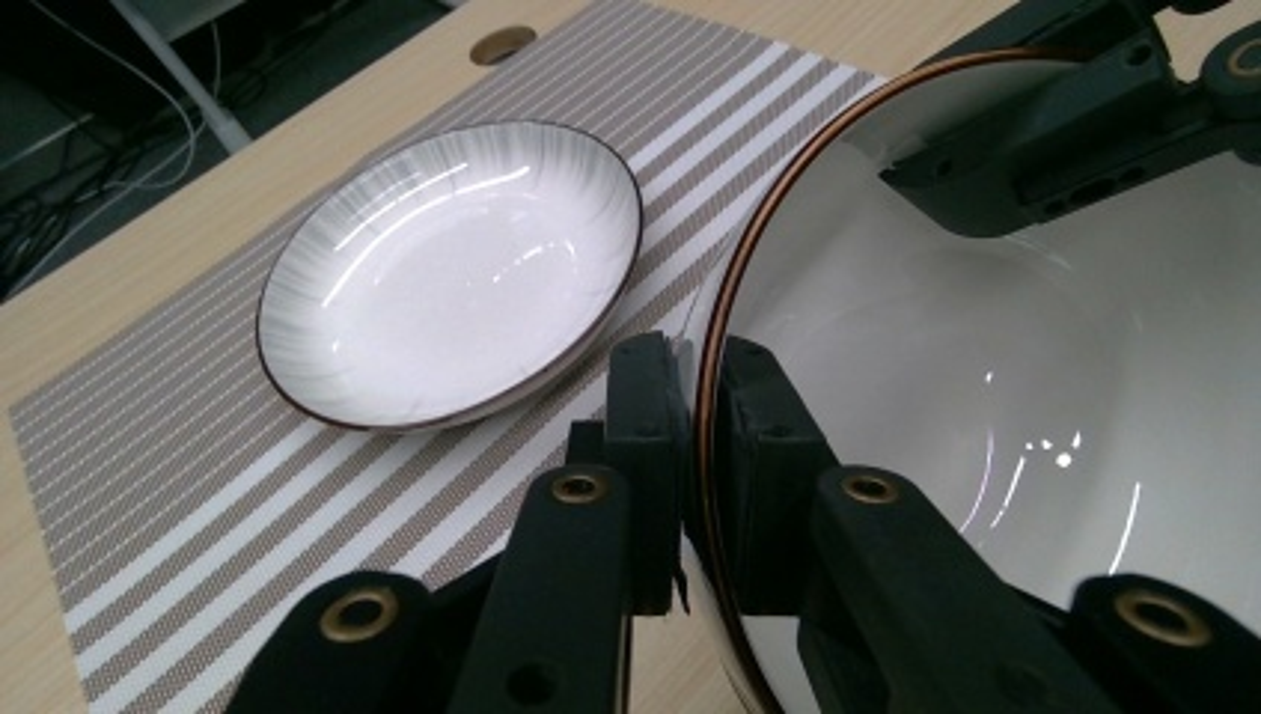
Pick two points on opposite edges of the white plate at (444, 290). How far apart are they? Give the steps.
Real span ≈ 17.7 cm
Edge pixels: (266, 370), (636, 186)
Span in pixels = √((636 − 266)² + (370 − 186)²) = 413 px
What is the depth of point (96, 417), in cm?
32.3
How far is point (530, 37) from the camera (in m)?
0.462
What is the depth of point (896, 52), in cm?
35.3
